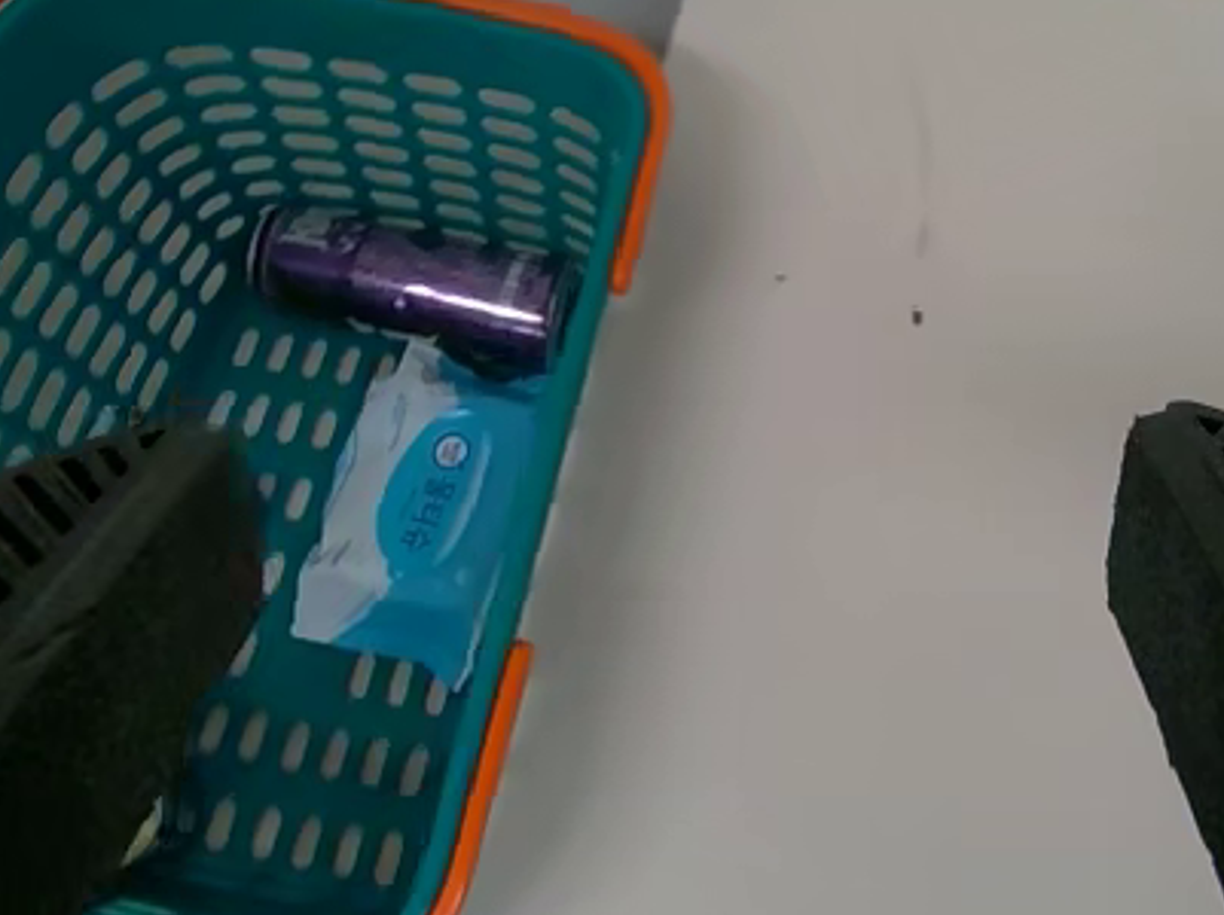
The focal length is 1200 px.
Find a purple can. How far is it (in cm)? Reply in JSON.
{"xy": [410, 285], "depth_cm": 57.2}
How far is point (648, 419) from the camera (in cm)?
46.1
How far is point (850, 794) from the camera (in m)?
0.41
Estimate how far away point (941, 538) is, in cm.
44.8
